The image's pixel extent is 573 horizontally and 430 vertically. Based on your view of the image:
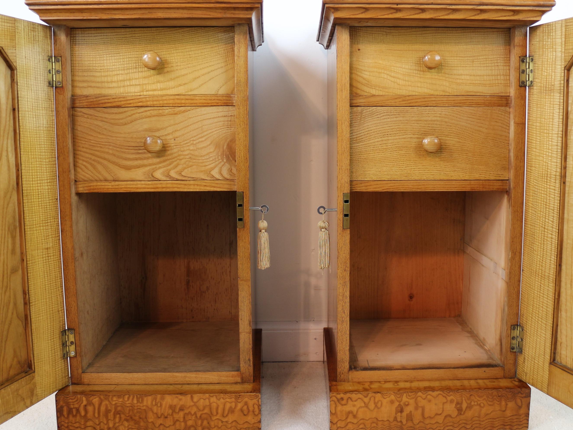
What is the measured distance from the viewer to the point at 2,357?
4.15 feet

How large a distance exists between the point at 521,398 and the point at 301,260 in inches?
33.2

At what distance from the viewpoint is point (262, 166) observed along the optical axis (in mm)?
1834

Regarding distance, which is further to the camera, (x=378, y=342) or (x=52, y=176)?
(x=378, y=342)

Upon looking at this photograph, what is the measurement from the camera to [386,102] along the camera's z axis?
1.32 meters

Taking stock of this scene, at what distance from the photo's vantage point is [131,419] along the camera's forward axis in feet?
4.60

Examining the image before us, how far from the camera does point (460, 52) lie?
132cm

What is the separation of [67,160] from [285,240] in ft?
2.62

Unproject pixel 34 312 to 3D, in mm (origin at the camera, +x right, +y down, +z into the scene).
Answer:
(-634, 247, 1333)

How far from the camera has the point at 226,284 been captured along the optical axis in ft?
6.19

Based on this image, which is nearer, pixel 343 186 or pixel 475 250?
pixel 343 186

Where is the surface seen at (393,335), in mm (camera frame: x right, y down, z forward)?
(355, 396, 1692)

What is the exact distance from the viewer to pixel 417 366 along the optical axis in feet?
4.72

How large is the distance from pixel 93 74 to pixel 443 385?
1.23 metres

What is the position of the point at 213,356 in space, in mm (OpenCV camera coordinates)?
(-217, 424, 1560)

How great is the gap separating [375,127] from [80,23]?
2.56 feet

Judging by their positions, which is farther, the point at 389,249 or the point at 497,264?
the point at 389,249

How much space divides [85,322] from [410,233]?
3.60 ft

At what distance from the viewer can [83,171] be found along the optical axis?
4.49ft

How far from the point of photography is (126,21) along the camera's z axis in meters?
1.28

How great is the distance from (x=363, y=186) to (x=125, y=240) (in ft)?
3.09
